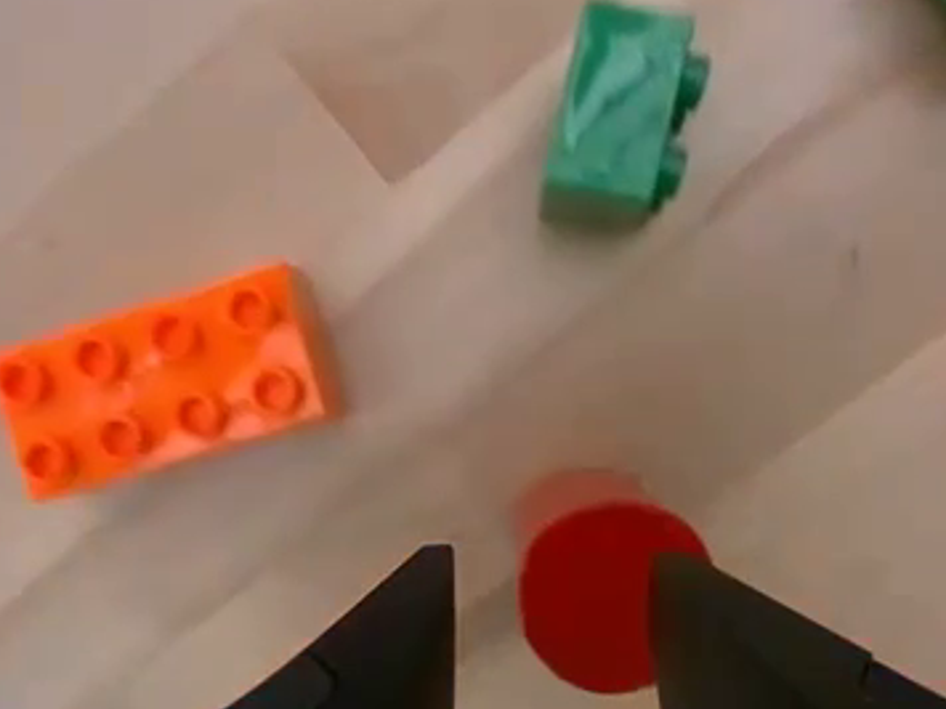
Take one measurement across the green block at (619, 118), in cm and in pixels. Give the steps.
Physical size: about 2.1 cm
Opposite edges: (562, 104), (678, 133)
Size in pixels = sqrt((678 - 562)^2 + (133 - 104)^2) = 120 px
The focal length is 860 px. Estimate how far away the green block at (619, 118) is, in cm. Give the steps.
Distance from the camera = focal length * physical size / size in pixels = 860 * 2.1 / 120 = 15.1 cm
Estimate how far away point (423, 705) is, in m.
0.08
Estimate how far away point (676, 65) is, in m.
0.15
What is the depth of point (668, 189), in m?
0.15
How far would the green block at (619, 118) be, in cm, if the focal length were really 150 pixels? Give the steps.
Distance from the camera = focal length * physical size / size in pixels = 150 * 2.1 / 120 = 2.6 cm
